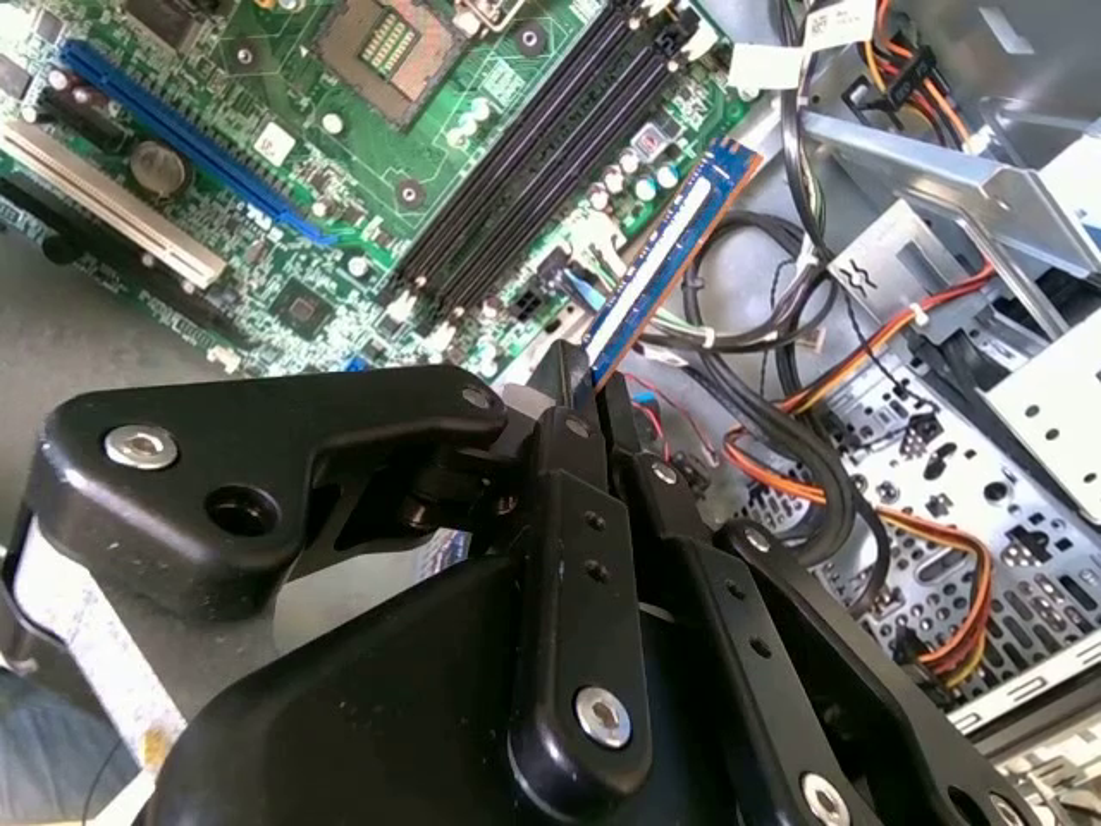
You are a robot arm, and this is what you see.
### please estimate depth for the ram
Use centimetres.
Approximately 16.4 centimetres

### Actual length of the ram, please. Use centimetres.
Approximately 6.4 centimetres

### Looking at the ram, how wide is it? Use centimetres.
Approximately 1.1 centimetres

